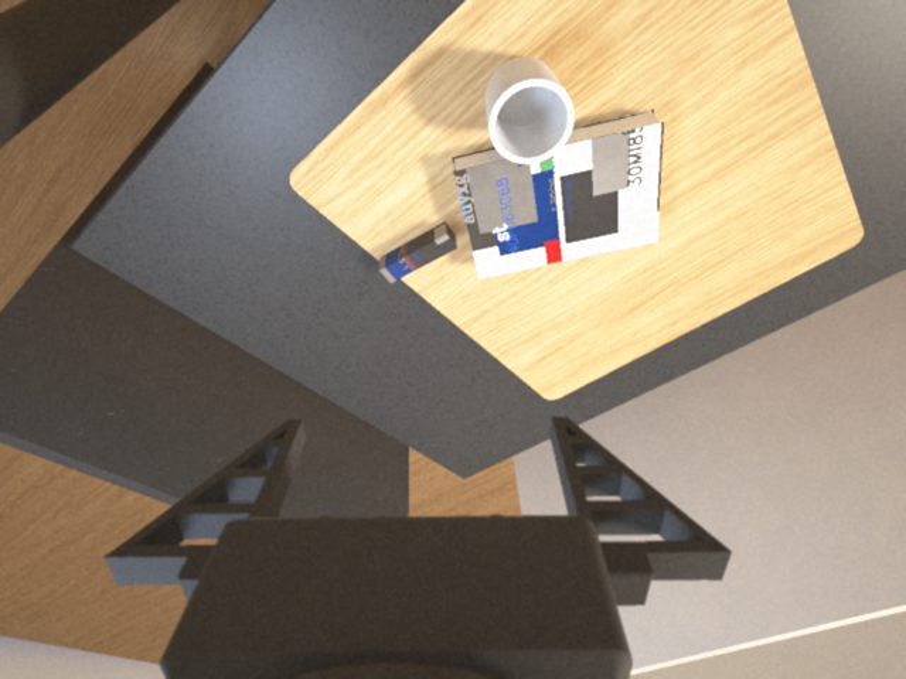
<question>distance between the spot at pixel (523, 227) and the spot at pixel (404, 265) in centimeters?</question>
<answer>11.7 cm</answer>
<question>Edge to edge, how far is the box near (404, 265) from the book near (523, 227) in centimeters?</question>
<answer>1.4 cm</answer>
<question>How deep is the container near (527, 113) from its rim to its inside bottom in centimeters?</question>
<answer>5.2 cm</answer>
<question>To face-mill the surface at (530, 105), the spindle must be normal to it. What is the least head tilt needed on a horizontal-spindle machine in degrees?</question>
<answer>90 deg</answer>
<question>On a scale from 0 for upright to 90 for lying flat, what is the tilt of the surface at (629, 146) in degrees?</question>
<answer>90 deg</answer>
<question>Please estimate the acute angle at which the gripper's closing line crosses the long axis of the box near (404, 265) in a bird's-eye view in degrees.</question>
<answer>30 deg</answer>
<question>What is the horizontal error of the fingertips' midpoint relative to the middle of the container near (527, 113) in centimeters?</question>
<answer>8.4 cm</answer>
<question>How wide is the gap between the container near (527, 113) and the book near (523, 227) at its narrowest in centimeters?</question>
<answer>0.8 cm</answer>
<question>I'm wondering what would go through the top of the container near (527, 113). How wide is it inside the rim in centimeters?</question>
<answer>5.3 cm</answer>
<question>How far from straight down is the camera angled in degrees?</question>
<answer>45 deg</answer>
